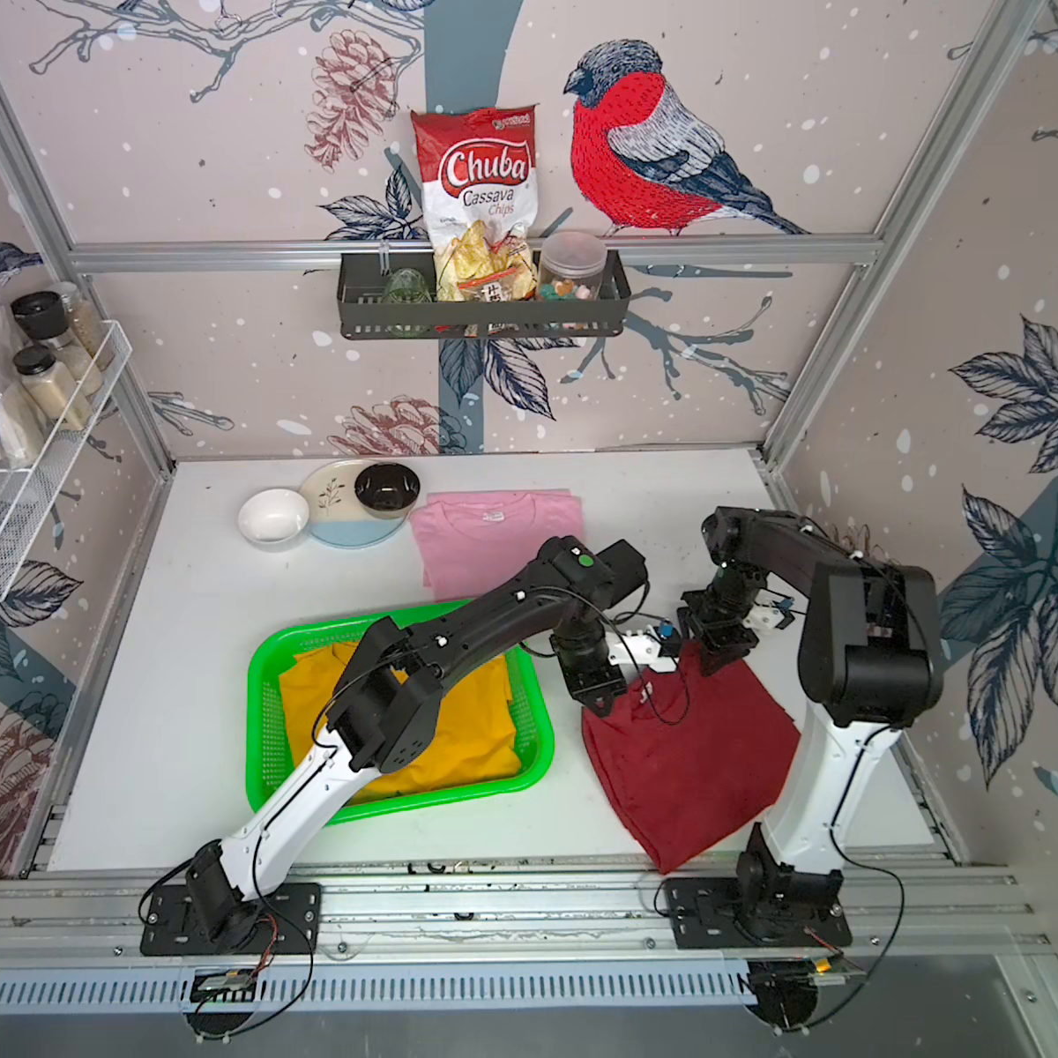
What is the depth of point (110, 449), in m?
1.106
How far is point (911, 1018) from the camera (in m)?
0.683
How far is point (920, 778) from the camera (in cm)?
89.5
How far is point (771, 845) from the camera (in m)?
0.660
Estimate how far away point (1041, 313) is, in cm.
72.0
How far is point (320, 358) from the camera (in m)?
1.125
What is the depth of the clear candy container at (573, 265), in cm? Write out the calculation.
True size ≈ 9.1 cm
Edges: (573, 230), (573, 300)
Apparent size = 300 - 230 = 70 px
Focal length ≈ 640 px
Depth = focal length · true size / apparent size = 640 · 9.1 / 70 = 83.2 cm
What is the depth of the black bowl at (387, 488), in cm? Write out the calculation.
True size ≈ 11.9 cm
Edges: (353, 488), (421, 488)
Apparent size = 421 - 353 = 68 px
Depth = focal length · true size / apparent size = 640 · 11.9 / 68 = 112.0 cm
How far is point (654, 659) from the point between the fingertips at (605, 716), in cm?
11.5
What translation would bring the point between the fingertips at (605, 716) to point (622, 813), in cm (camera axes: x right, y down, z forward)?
1.5, 11.5, -2.3
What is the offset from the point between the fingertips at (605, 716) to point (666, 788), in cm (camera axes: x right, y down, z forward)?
7.7, 9.2, -0.5
